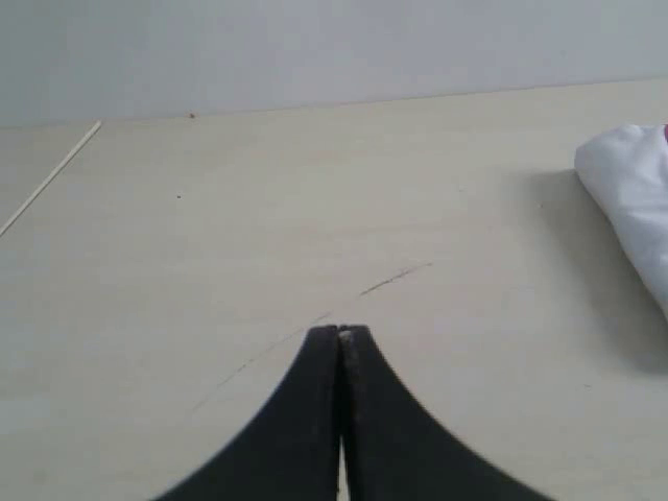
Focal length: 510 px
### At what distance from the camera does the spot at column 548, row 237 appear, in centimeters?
41.4 cm

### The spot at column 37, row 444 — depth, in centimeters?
30.8 cm

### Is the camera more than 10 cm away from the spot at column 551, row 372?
yes

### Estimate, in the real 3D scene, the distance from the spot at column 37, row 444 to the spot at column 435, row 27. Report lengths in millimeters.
564 mm

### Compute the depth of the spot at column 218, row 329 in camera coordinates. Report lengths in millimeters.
368 mm

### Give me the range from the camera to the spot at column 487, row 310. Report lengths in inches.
14.0 in

